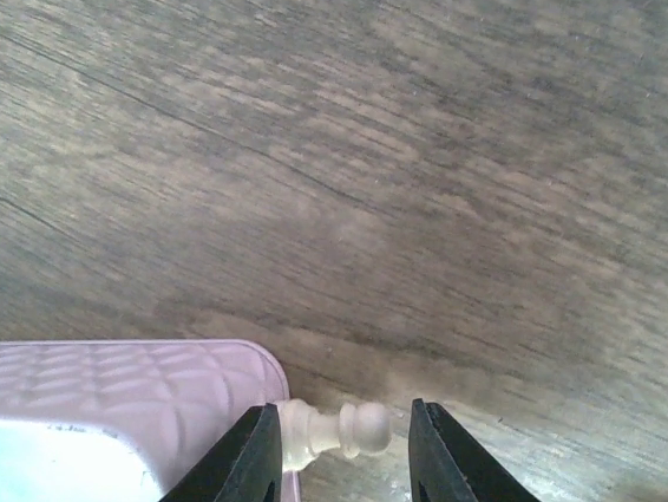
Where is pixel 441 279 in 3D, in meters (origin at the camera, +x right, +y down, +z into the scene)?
(0.025, 0.007, 0.105)

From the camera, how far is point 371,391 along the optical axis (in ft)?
0.369

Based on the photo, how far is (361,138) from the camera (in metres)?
0.108

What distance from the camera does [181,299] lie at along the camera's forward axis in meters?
0.125

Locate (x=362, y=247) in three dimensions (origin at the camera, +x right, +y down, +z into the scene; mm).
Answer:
(7, -1, 110)

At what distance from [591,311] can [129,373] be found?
101 mm

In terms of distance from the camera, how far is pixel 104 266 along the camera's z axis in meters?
0.132

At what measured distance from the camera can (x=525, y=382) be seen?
0.102 meters

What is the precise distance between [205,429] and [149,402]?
12 mm

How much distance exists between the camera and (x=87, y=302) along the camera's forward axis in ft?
0.441

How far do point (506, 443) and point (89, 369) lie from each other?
97 millimetres

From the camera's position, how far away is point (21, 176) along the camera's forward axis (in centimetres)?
13.7

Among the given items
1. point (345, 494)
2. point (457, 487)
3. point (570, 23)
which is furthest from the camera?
point (345, 494)

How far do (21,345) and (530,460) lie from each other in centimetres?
14.2

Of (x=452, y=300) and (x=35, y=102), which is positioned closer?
(x=452, y=300)

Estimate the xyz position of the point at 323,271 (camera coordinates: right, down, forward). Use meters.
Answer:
(-0.002, 0.005, 0.113)

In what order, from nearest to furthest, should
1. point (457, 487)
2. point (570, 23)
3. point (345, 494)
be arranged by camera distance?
1. point (457, 487)
2. point (570, 23)
3. point (345, 494)

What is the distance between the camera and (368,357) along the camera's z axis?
4.41 inches

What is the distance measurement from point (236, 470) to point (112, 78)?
0.357ft

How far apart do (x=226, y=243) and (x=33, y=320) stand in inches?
2.79

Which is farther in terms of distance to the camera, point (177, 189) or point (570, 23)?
point (177, 189)

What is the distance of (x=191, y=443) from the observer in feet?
0.273

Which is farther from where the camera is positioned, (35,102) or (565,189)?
(35,102)
